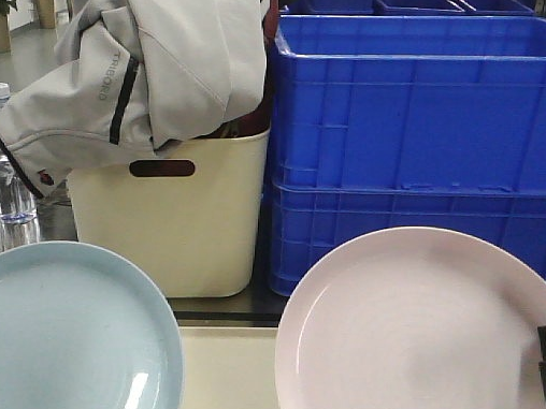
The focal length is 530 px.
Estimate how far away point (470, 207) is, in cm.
64.2
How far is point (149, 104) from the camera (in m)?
0.49
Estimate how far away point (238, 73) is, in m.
0.53
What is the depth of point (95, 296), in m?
0.40
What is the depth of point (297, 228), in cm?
66.5
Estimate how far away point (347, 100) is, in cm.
59.0
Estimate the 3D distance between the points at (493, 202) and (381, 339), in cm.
37.7
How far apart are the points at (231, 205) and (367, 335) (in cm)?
30.8
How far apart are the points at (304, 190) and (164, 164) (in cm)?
17.0
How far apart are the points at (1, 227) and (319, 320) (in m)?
0.69
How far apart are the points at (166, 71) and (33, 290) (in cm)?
22.8
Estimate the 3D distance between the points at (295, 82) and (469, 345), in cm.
34.4
